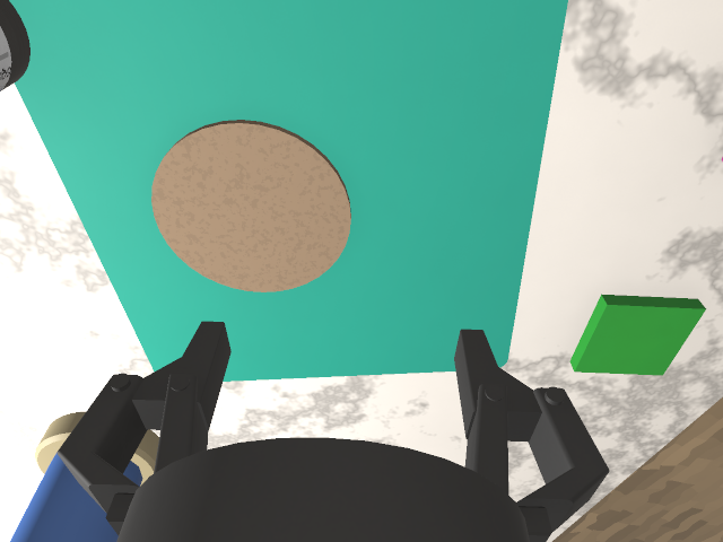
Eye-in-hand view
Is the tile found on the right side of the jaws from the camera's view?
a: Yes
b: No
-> a
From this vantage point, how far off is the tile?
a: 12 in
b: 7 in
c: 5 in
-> a
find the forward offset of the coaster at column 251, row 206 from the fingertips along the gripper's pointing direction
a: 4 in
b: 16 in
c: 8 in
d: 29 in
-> a
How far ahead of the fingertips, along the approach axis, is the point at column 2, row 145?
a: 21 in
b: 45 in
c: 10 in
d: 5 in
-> d
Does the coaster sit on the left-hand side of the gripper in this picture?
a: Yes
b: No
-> a
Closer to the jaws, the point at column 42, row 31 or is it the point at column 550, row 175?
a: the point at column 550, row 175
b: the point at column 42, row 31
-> a
